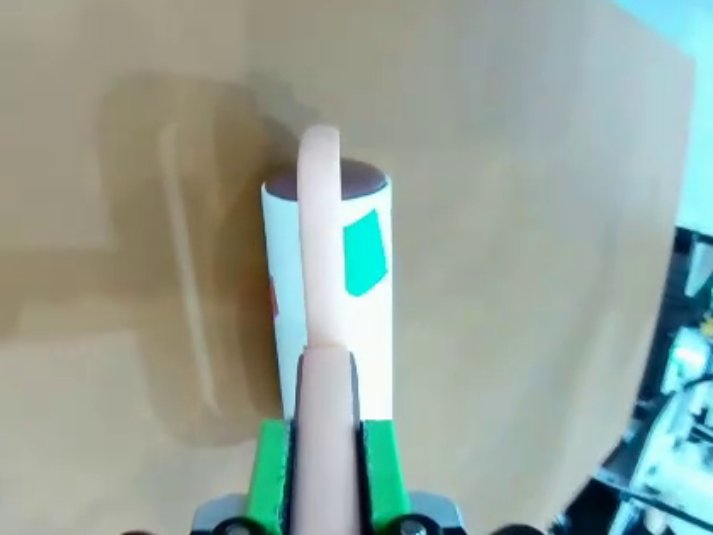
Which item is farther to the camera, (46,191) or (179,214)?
(179,214)

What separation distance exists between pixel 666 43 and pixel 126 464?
646mm

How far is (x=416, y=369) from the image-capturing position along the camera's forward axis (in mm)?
321

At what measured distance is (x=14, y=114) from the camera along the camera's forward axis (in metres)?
0.137

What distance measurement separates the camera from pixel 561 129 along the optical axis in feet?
1.288

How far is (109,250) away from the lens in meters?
0.169

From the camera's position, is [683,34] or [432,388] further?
[683,34]

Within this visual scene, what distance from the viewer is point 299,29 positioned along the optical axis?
0.203m

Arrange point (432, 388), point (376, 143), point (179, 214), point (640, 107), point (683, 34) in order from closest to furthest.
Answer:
point (179, 214), point (376, 143), point (432, 388), point (640, 107), point (683, 34)

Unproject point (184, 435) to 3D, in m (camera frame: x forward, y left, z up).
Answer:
(0.209, 0.061, -0.060)

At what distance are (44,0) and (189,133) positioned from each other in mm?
61

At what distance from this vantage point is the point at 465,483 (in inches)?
16.66

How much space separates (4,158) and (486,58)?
23.8 cm

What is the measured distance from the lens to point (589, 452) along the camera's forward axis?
72.7 cm

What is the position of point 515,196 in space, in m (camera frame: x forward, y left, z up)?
(0.360, -0.095, 0.043)

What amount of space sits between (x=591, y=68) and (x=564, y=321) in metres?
0.206

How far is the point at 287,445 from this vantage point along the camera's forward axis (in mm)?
130
